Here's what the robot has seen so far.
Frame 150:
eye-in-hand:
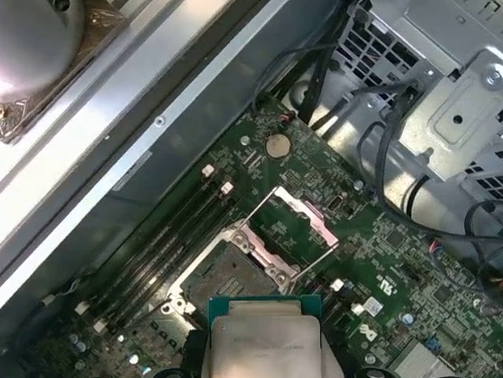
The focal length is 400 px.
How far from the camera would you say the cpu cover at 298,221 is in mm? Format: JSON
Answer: {"estimate_mm": 329}
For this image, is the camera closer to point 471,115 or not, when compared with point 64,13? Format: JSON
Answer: {"estimate": true}
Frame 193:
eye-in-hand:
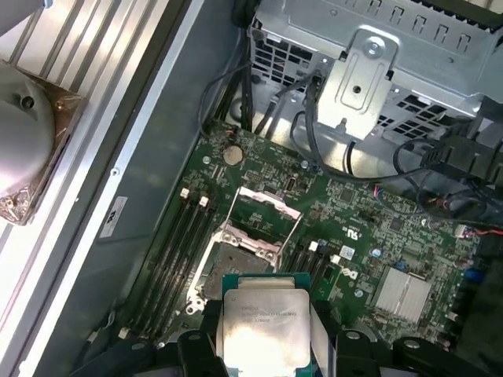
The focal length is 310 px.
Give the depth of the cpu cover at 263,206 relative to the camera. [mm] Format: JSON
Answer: {"estimate_mm": 318}
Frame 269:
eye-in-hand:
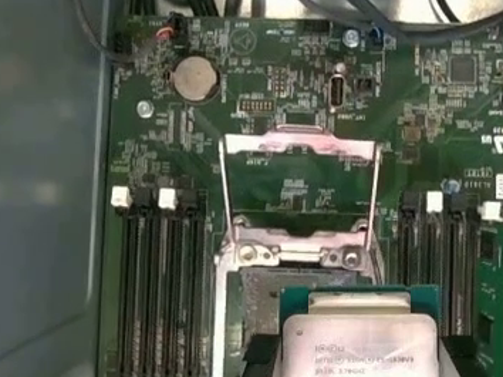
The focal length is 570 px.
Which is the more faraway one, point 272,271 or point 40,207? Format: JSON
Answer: {"estimate": "point 272,271"}
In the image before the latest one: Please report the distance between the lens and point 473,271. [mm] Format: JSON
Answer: {"estimate_mm": 305}
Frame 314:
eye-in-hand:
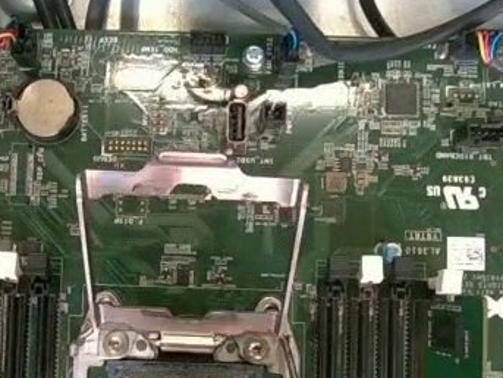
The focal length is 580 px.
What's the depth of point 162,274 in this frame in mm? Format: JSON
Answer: {"estimate_mm": 194}
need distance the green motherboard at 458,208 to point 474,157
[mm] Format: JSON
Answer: {"estimate_mm": 18}
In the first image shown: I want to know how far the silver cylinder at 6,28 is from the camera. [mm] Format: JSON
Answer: {"estimate_mm": 285}
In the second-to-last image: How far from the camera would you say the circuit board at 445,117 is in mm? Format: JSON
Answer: {"estimate_mm": 247}
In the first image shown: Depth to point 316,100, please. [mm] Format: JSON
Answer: {"estimate_mm": 345}
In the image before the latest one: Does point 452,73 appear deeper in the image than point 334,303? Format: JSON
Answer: {"estimate": true}
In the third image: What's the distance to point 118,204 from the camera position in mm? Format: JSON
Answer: {"estimate_mm": 251}
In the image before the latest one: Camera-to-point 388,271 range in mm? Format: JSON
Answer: {"estimate_mm": 253}
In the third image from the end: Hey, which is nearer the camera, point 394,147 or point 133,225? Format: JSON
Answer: {"estimate": "point 133,225"}
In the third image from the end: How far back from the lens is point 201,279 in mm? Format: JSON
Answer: {"estimate_mm": 313}
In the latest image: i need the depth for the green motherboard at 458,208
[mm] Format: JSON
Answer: {"estimate_mm": 207}
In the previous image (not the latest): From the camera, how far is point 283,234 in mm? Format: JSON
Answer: {"estimate_mm": 250}
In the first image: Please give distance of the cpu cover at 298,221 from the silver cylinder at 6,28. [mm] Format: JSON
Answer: {"estimate_mm": 265}
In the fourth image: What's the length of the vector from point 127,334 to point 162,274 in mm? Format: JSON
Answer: {"estimate_mm": 23}
